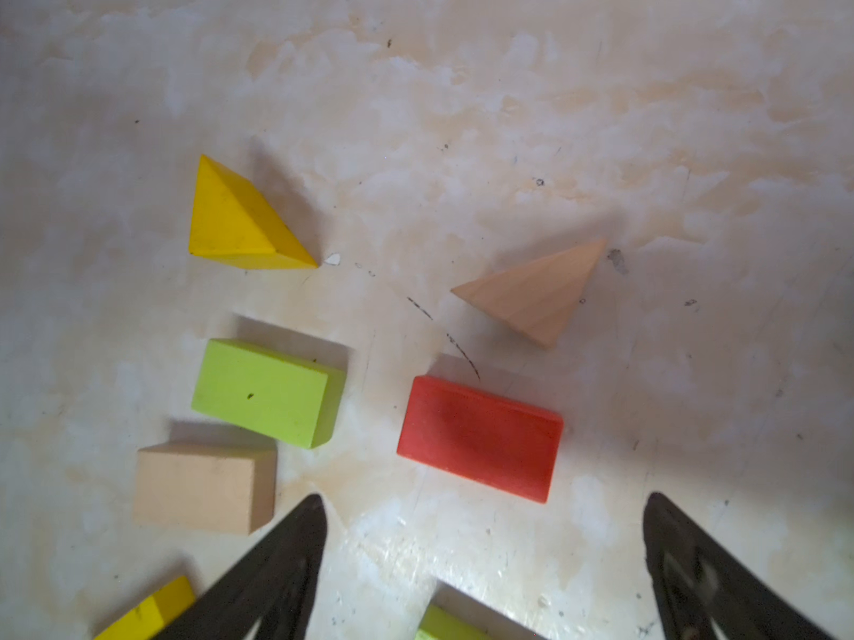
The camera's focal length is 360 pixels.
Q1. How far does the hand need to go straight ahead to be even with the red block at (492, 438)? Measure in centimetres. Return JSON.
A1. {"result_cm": 3.9}

